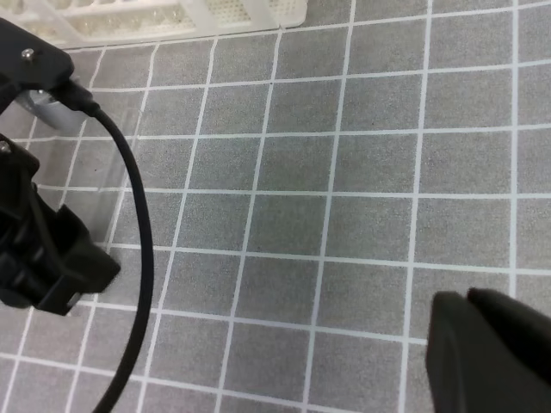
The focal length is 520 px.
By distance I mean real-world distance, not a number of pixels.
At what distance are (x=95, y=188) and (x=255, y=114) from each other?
120 millimetres

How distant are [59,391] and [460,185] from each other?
0.259 meters

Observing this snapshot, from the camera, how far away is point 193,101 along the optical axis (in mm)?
353

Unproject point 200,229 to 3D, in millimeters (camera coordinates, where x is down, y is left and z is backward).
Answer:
(5, 40, -320)

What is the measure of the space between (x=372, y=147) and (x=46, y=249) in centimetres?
18.6

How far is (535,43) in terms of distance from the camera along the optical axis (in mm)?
289

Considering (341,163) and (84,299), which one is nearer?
(341,163)

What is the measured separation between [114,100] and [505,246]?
273mm

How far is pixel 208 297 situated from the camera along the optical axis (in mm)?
304

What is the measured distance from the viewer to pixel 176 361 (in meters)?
0.297

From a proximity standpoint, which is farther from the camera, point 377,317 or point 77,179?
point 77,179

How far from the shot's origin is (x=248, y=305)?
0.966 ft

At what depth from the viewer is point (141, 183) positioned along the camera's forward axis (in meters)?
0.346

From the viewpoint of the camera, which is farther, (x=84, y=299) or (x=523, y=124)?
(x=84, y=299)

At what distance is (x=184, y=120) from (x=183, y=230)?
0.254 feet

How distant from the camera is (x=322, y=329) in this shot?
0.276 meters

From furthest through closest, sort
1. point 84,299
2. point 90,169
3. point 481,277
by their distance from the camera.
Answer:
point 90,169, point 84,299, point 481,277

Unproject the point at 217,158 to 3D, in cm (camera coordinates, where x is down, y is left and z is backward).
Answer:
(-4.0, 3.1, -33.3)

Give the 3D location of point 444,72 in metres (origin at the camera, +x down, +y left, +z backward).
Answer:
(-0.085, -0.102, -0.301)

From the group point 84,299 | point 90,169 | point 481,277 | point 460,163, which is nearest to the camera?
point 481,277

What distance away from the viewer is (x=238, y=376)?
28.3cm

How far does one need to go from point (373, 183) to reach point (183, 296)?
12.8 cm

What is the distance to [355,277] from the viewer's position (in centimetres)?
28.0
